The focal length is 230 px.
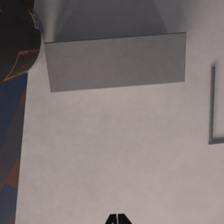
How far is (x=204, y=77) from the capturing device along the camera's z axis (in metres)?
0.21

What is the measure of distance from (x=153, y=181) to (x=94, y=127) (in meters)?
0.09

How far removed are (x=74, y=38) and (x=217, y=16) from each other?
124 millimetres

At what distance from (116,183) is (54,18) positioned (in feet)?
0.55

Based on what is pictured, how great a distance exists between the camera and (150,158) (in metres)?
0.23

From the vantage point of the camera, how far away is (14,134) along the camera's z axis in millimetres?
214

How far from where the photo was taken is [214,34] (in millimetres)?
203

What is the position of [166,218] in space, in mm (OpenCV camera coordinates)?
(60, 119, 256)

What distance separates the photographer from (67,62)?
0.16 m

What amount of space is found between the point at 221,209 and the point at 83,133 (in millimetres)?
179

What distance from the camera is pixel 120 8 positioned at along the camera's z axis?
0.624ft

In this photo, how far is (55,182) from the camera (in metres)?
0.23

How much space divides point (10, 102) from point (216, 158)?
0.21 m

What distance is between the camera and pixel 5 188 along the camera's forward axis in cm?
22.9

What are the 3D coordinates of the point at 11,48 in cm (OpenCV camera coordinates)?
(-5.1, -3.2, 11.3)

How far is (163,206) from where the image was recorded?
25.2cm

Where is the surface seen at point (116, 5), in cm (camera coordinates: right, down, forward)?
(0.4, -8.8, 18.9)
